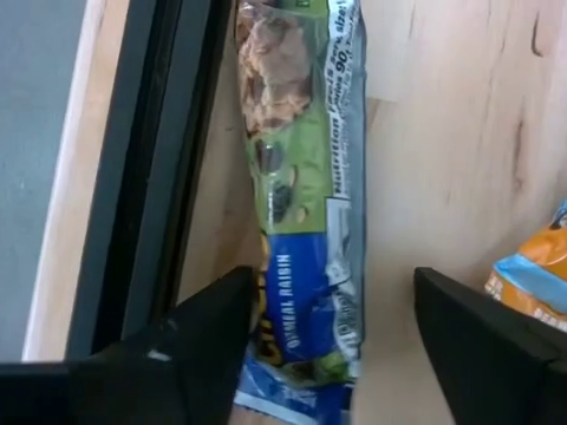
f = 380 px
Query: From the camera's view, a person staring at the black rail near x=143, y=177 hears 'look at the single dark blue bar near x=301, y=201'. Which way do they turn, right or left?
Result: right
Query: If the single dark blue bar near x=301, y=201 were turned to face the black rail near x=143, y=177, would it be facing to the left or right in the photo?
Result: left
